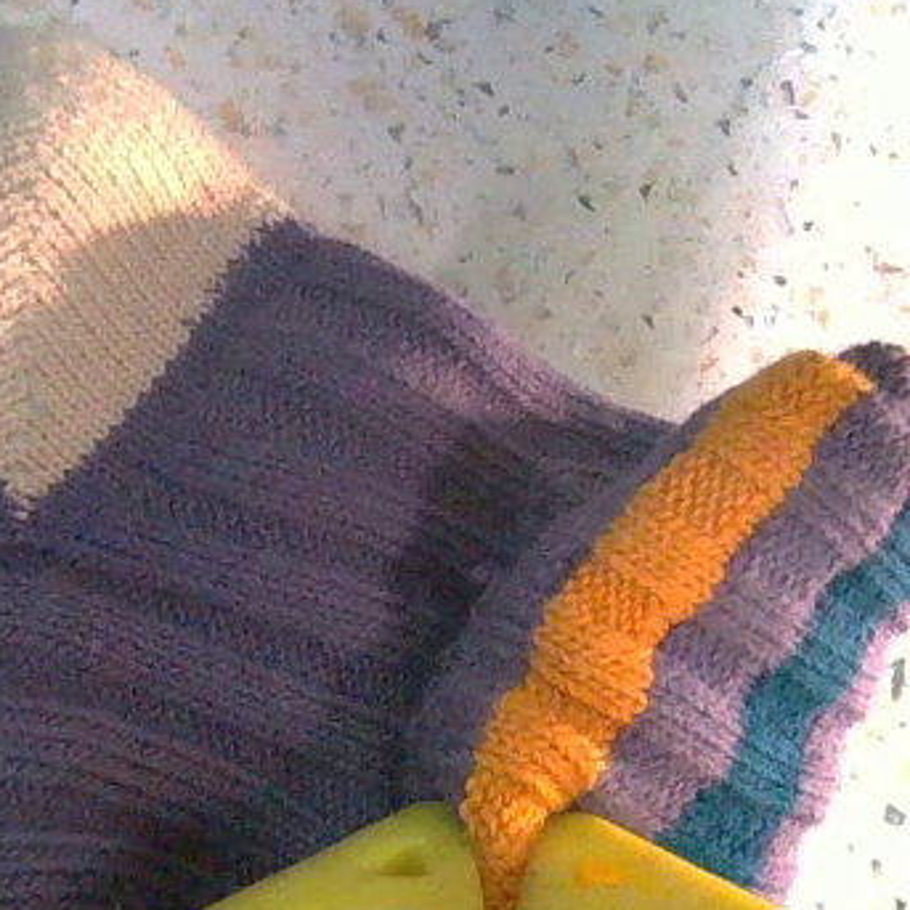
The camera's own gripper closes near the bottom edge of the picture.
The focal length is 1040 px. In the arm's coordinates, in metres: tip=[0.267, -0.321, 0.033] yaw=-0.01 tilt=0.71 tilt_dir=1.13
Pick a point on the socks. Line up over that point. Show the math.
Socks: at (91, 606)
Spot straight below the gripper: (430, 834)
Gap right in the image: about -0.036 m
Gap up in the image: about 0.024 m
Image right, in the arm's axes = (cos(yaw), sin(yaw)) = (cos(-0.01), sin(-0.01)) = (1.000, -0.010)
Image up, in the arm's axes = (-sin(yaw), cos(yaw)) = (0.010, 1.000)
Move = gap right * image right + gap up * image up = -0.036 * (1.000, -0.010) + 0.024 * (0.010, 1.000) = (-0.036, 0.024) m
Target = tip + move = (0.267, -0.321) + (-0.036, 0.024) = (0.231, -0.297) m
Length of the move = sqrt((-0.036)^2 + 0.024^2) = 0.043 m
Already lined up (within 0.02 m)? 0.043 >= 0.02, so no
